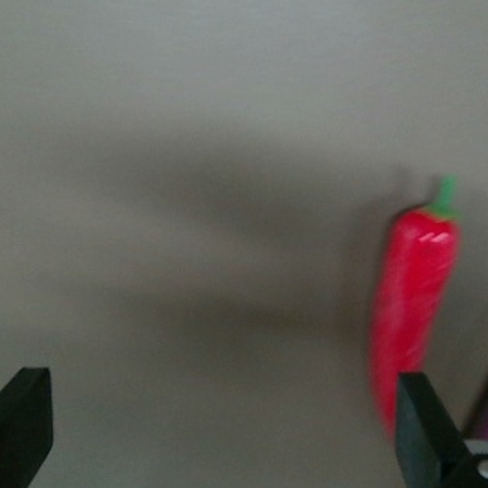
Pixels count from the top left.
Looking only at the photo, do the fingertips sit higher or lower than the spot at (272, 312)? lower
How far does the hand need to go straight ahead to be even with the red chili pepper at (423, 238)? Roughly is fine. ~12 centimetres
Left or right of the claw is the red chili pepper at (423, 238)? right
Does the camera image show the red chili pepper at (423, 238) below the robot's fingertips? no
